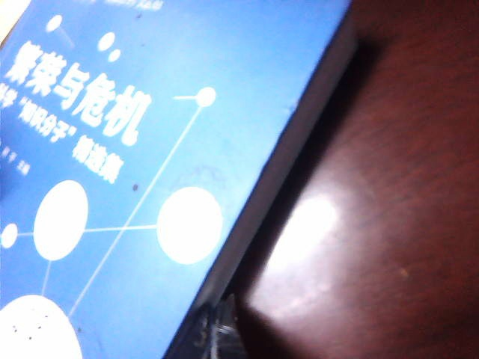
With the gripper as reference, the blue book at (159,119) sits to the left.
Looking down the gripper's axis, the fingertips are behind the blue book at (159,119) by 3.8 cm.
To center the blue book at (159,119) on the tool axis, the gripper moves 1.8 cm left and 4.2 cm up.
